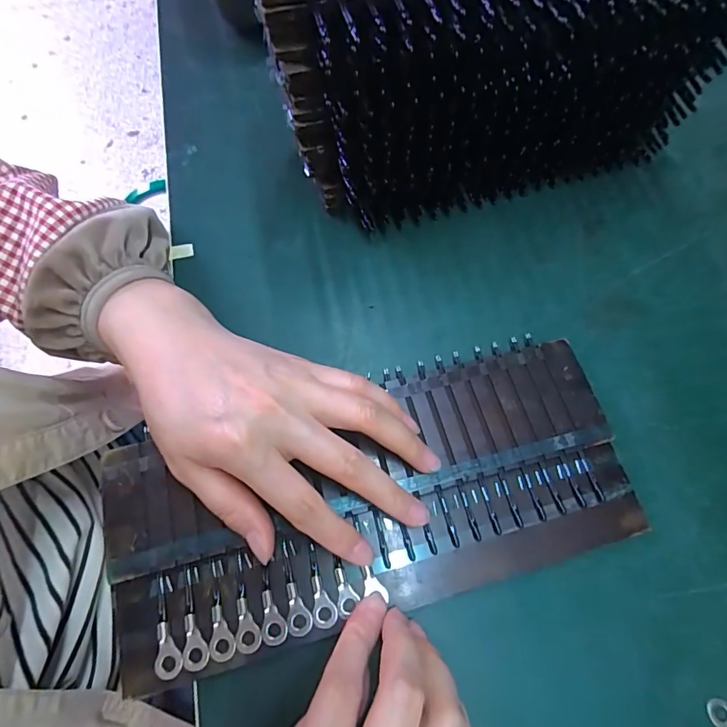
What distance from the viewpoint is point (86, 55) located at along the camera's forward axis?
138.2 centimetres

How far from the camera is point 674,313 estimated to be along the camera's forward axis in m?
0.290

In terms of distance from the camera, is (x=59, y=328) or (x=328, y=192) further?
(x=328, y=192)

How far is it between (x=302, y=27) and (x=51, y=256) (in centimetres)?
16.4

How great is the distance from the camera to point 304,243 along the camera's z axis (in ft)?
1.007

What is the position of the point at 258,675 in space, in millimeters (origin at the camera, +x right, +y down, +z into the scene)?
(-49, 145, 209)

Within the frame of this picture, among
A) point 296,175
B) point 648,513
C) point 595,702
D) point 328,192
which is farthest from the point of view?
point 296,175

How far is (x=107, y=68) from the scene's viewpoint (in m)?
1.381

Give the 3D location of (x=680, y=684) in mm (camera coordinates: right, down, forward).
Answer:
(153, 154, 216)

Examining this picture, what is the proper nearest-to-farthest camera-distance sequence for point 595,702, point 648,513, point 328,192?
point 595,702 → point 648,513 → point 328,192

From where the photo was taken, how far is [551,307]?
0.944ft

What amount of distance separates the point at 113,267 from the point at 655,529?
32.3 cm

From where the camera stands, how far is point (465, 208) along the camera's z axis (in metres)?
0.315

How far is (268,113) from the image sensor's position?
34.4cm

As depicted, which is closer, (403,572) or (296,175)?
(403,572)

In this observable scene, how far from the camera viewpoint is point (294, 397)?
21.6 centimetres

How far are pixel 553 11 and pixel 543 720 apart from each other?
0.323m

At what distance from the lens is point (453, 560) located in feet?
0.748

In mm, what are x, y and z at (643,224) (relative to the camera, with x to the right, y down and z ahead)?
(198, -98, 318)

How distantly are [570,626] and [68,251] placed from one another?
317 millimetres

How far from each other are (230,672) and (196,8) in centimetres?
47.7

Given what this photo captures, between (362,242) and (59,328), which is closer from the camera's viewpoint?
(59,328)

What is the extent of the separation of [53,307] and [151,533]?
126 mm
